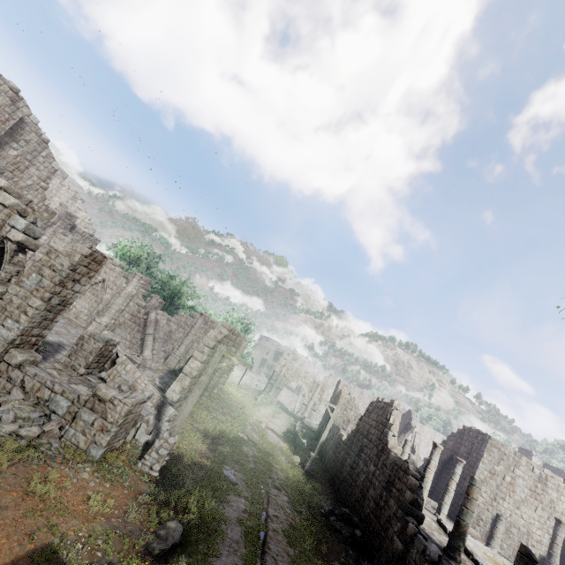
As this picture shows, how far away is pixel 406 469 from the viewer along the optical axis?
42.9ft

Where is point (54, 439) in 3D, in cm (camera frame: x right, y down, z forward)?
(-687, 472, 851)

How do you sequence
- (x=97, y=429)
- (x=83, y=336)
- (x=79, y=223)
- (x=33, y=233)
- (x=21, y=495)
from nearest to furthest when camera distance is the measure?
1. (x=21, y=495)
2. (x=97, y=429)
3. (x=33, y=233)
4. (x=83, y=336)
5. (x=79, y=223)

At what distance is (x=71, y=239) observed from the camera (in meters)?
25.9

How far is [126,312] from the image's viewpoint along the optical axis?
2425cm

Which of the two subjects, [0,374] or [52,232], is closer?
[0,374]

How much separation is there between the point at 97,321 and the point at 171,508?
1924 cm

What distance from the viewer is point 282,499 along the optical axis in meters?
13.1

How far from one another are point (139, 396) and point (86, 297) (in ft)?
64.5

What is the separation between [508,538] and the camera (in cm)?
2042

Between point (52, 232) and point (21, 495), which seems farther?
point (52, 232)

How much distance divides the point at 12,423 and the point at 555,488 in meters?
33.5

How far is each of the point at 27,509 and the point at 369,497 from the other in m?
14.6

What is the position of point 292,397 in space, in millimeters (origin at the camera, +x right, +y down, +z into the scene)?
(1907, 21640, 53062)

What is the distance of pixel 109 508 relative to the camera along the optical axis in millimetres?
7270

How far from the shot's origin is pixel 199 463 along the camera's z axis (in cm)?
1221

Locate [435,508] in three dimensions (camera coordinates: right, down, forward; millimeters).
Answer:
(11403, 16792, 21031)

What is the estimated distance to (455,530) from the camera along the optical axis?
12.4 meters

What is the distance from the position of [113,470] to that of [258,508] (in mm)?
5778

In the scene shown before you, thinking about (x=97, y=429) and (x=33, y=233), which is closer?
(x=97, y=429)

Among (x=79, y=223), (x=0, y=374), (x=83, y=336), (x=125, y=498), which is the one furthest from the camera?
(x=79, y=223)

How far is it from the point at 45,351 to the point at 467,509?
70.0 feet

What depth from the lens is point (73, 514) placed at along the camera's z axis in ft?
21.6
